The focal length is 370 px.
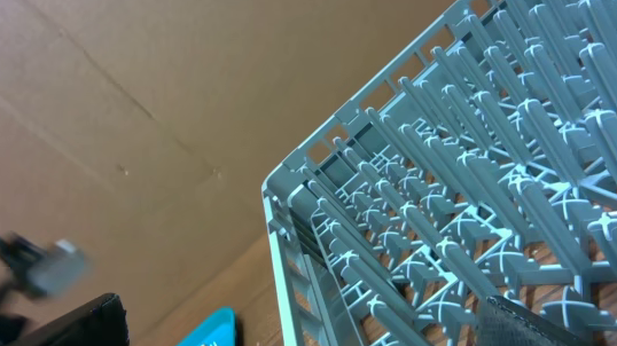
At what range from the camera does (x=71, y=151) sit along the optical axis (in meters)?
0.57

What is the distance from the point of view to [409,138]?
353 millimetres

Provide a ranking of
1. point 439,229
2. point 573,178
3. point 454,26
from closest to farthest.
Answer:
point 573,178 < point 439,229 < point 454,26

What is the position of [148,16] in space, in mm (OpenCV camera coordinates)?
(-226, -221, 521)

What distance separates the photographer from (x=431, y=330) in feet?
0.92

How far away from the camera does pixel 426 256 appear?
0.33m

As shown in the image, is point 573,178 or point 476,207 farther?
point 476,207

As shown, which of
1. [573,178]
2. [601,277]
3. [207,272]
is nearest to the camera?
[601,277]

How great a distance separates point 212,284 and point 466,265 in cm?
52.6

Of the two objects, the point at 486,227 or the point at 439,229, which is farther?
the point at 439,229

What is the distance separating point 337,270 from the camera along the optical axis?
40.8cm

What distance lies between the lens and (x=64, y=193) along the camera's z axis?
1.946ft

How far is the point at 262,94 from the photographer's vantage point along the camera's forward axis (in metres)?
0.58

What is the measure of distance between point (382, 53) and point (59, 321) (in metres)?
0.57

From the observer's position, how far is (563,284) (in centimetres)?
24.0

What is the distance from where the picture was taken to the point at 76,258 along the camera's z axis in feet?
1.00

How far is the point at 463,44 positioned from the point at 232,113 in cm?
34.0

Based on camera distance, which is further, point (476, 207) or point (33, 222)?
point (33, 222)

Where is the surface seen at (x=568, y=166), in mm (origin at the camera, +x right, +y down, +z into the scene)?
(185, -4, 267)

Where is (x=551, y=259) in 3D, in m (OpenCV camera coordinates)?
(0.167, 0.060, 0.257)

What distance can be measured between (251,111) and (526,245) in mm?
423

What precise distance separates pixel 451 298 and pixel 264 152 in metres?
0.40

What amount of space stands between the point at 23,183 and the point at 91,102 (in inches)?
7.16
